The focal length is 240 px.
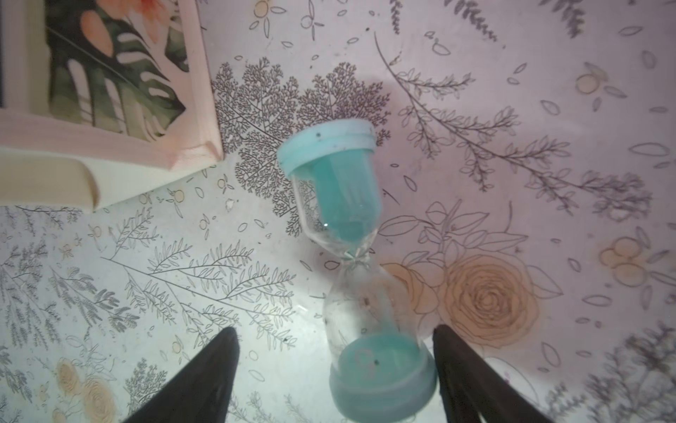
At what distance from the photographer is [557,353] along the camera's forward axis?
10.0cm

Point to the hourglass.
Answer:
(347, 234)

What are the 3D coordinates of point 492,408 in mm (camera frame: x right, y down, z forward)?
(42, 49, 62)

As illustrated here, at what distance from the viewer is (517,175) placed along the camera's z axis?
10.4 centimetres

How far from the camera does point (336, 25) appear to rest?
0.127 m

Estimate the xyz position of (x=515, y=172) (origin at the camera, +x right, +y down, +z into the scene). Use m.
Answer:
(0.080, -0.014, 0.104)

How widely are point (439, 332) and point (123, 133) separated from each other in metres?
0.162

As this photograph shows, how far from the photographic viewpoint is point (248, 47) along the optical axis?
0.470 feet

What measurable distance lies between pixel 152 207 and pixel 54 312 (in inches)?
5.70

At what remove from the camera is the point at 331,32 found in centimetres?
12.8

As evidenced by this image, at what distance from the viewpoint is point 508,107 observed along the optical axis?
0.342ft

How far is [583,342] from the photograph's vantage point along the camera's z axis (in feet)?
0.321

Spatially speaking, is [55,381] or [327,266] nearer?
[327,266]

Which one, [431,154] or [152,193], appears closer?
[431,154]

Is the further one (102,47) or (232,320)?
(232,320)

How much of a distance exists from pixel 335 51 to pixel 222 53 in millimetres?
75

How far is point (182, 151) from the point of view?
0.145 meters

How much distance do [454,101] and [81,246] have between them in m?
0.285
